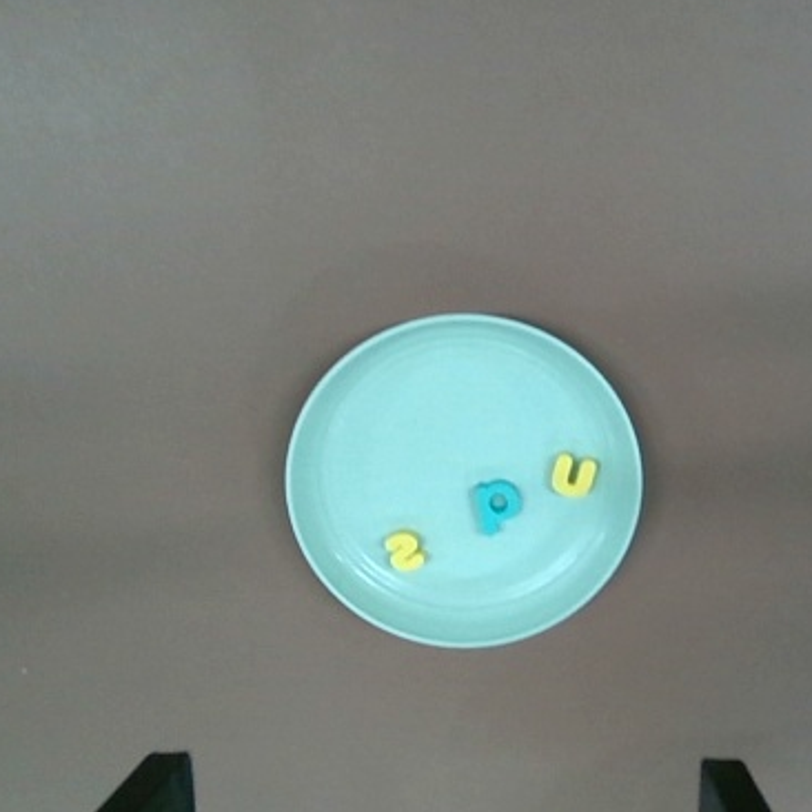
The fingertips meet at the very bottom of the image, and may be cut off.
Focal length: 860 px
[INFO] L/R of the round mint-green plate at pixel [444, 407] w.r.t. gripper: left
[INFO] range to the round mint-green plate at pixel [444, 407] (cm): 48.3
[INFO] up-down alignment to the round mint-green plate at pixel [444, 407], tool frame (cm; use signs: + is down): -5.5
